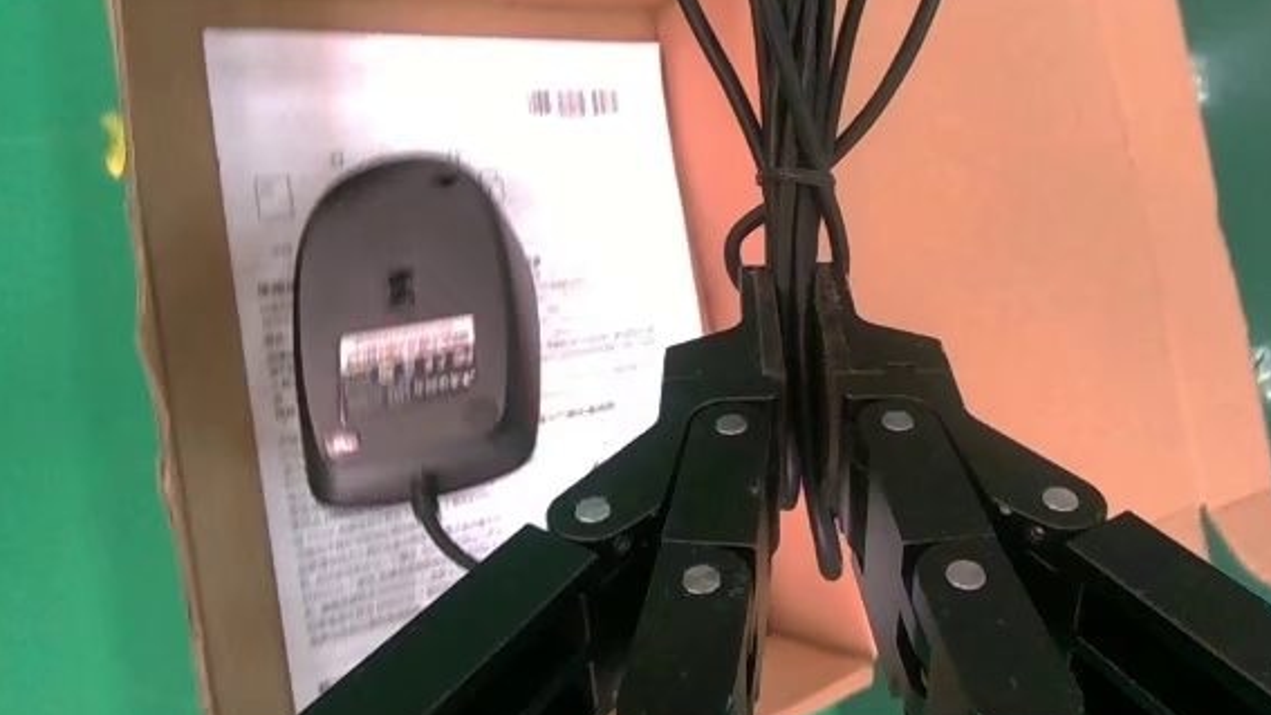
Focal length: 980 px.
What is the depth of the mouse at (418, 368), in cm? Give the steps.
Actual size ≈ 9.1 cm
Edges: (402, 158), (428, 495)
Size in the image = √((428 − 402)² + (495 − 158)²) = 338 px
Distance from the camera = focal length × actual size / size in the image = 980 × 9.1 / 338 = 26.4 cm
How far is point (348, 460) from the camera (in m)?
0.248
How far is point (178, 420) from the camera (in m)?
0.252
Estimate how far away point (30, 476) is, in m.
0.233
